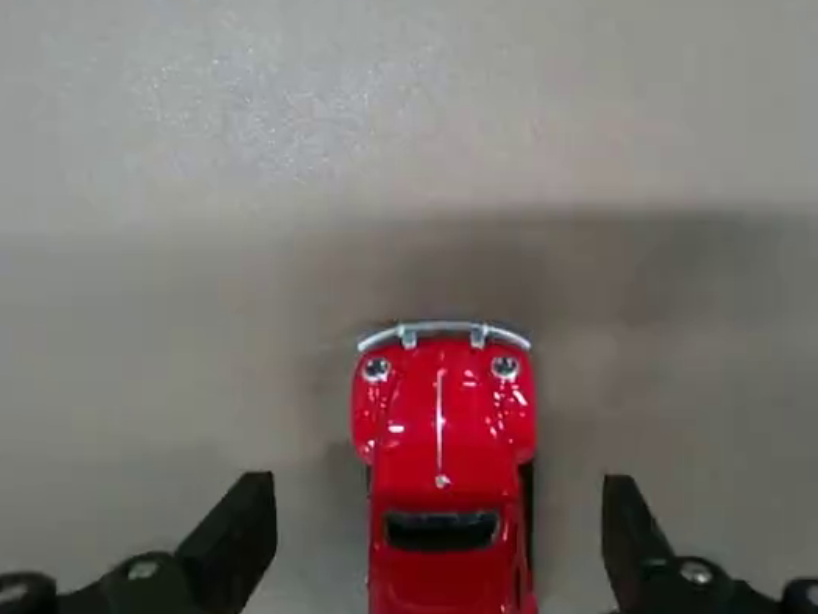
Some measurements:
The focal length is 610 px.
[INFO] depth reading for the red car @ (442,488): 13.4 centimeters
